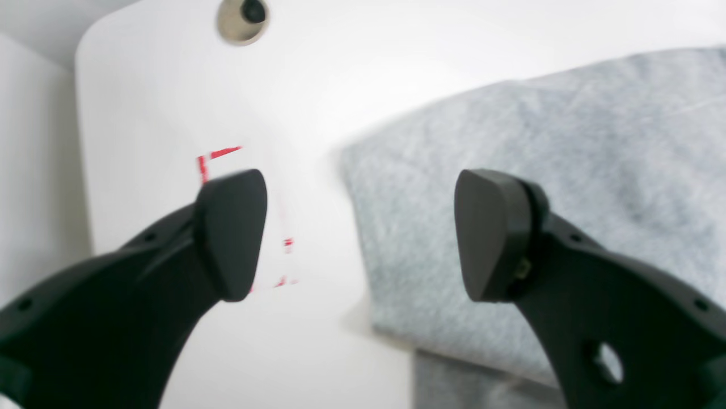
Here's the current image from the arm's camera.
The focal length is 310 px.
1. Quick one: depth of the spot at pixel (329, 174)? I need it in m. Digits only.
0.322
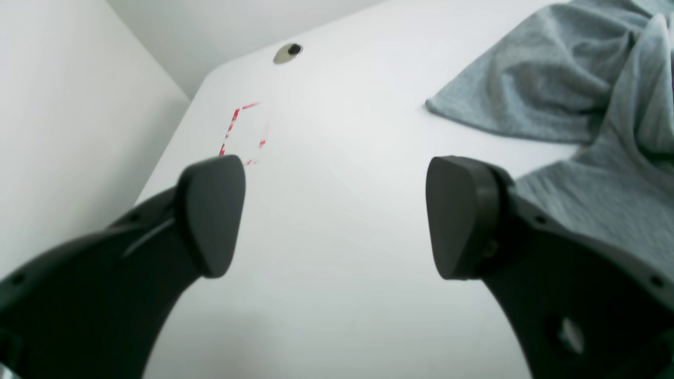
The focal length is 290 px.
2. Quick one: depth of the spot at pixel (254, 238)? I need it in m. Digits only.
0.319
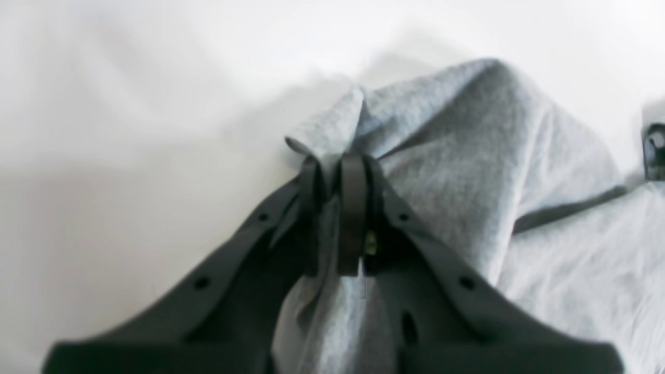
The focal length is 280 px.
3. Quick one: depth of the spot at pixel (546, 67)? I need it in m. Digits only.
0.167
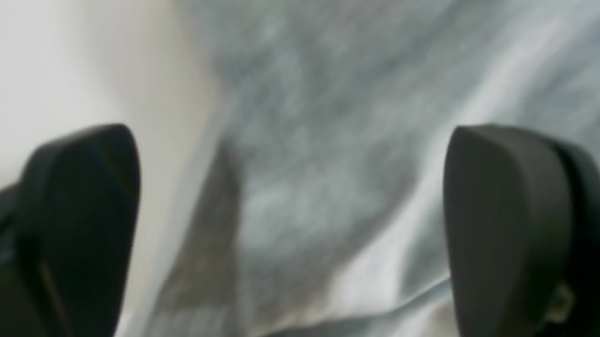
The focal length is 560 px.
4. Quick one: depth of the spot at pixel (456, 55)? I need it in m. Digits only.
0.173
